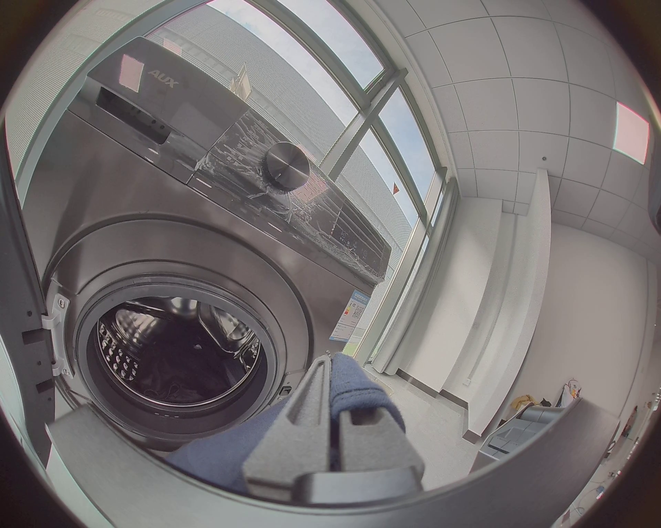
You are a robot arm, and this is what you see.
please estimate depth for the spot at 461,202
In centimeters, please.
228.2 cm

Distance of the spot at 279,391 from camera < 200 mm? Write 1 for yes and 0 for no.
0

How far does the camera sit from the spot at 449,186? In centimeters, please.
215.1 cm

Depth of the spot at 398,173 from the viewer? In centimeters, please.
157.4 cm

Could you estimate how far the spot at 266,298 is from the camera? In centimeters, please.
23.6 cm

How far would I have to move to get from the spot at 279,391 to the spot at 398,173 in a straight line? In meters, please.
1.873 m

